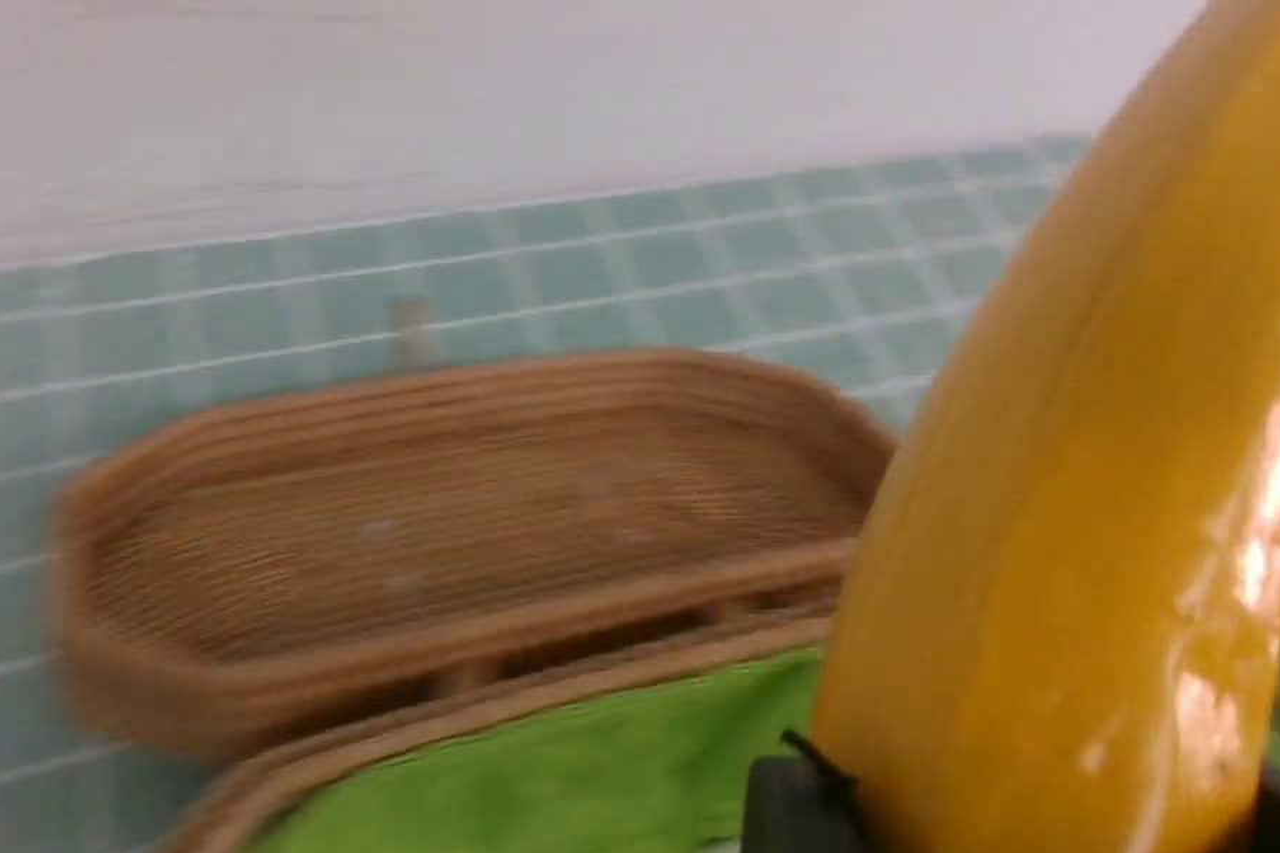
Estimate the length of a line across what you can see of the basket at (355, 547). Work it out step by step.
Physical span ≈ 29.4 cm
Opposite edges: (58, 629), (862, 410)
Span in the image = √((862 − 58)² + (629 − 410)²) = 833 px
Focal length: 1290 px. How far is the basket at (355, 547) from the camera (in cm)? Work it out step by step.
Distance from the camera = focal length × physical span / span in the image = 1290 × 29.4 / 833 = 45.5 cm
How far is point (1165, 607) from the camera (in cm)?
8.8
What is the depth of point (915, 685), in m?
0.097
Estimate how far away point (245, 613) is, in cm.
43.3
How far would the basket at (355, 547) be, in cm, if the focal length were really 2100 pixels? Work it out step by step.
Distance from the camera = focal length × physical span / span in the image = 2100 × 29.4 / 833 = 74.1 cm
